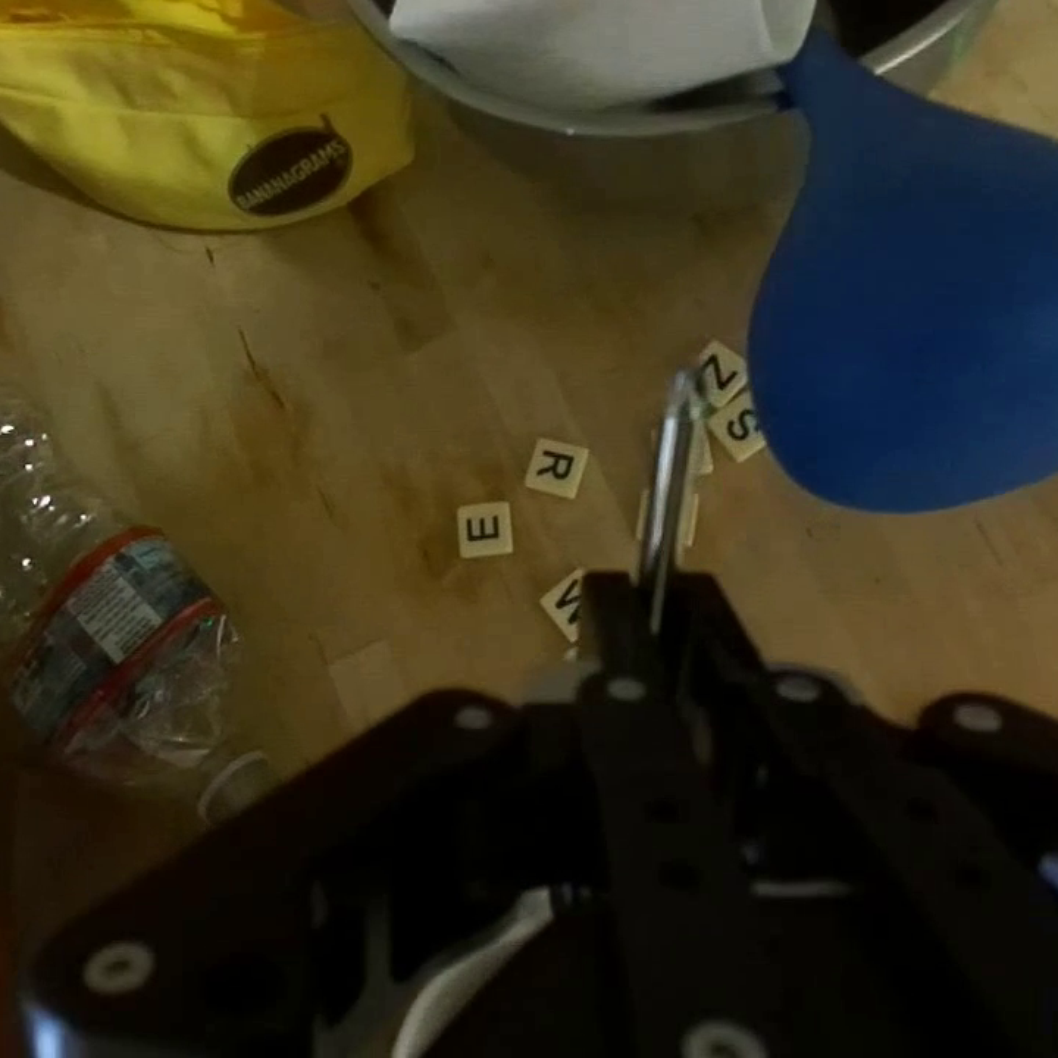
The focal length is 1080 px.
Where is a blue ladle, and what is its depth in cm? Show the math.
Pixel: (966, 328)
Opposite edges: (845, 504), (1019, 130)
Size in the image = √((1019 - 845)² + (504 - 130)²) = 412 px
Physical size ≈ 7.9 cm
Depth = focal length · physical size / size in the image = 1080 · 7.9 / 412 = 20.7 cm
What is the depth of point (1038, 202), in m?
0.204
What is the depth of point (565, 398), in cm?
38.3
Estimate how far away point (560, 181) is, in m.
0.334
